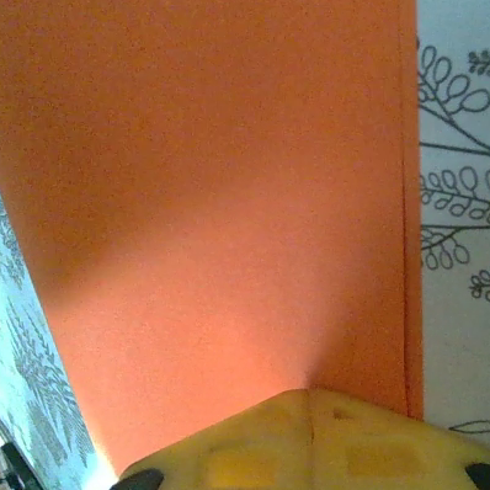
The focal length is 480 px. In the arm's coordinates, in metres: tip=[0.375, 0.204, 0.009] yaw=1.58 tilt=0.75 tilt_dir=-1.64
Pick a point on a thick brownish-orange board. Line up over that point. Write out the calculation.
Thick brownish-orange board: pixel (193, 102)
Going straight down, the gripper lands at: (313, 411)
Offset right in the picture ≈ -0.025 m
Offset up in the picture ≈ 0.056 m
Picture right, in the arm's axes = (cos(yaw), sin(yaw)) = (cos(1.58), sin(1.58)) = (-0.009, 1.000)
Picture up, in the arm's axes = (-sin(yaw), cos(yaw)) = (-1.000, -0.009)
Move = offset right × picture right + offset up × picture up = -0.025 × (-0.009, 1.000) + 0.056 × (-1.000, -0.009) = (-0.056, -0.026) m
New position = tip + move = (0.375, 0.204) + (-0.056, -0.026) = (0.319, 0.178) m
Distance to move = √((-0.056)² + (-0.026)²) = 0.062 m
Already lined up (within 0.02 m)? 0.062 ≥ 0.02, so no
